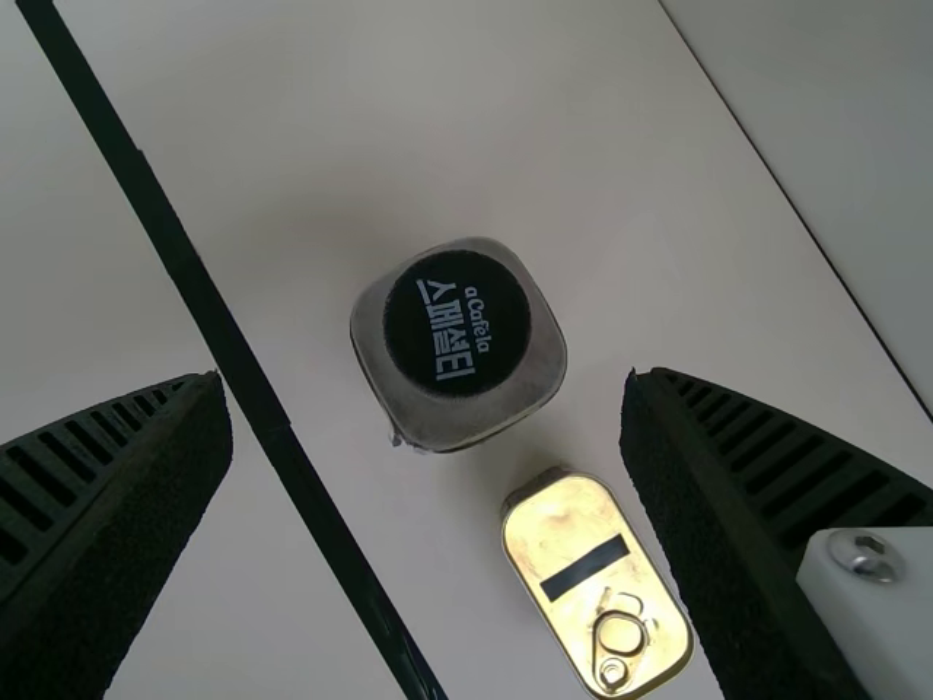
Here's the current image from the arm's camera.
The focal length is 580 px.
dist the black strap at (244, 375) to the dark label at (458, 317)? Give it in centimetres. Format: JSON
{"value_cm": 20.2}
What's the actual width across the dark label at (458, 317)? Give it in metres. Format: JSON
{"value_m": 0.038}
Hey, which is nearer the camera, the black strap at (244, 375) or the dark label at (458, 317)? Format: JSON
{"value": "dark label"}
